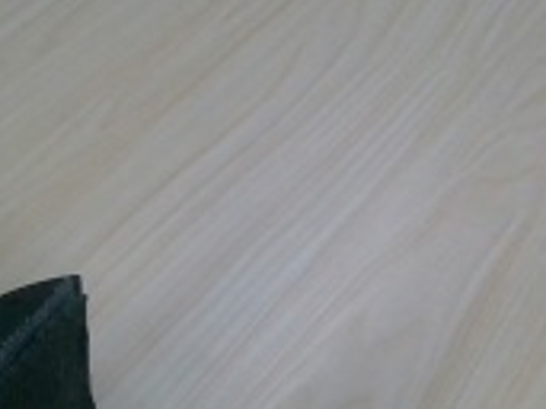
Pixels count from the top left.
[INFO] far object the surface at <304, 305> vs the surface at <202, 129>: the surface at <202, 129>
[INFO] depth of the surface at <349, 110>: 354 mm
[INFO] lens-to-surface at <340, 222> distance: 311 mm
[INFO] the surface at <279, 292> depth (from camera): 289 mm
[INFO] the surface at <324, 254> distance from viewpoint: 300 mm
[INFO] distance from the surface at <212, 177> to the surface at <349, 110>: 79 mm
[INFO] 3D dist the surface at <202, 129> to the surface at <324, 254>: 95 mm
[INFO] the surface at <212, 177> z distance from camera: 330 mm
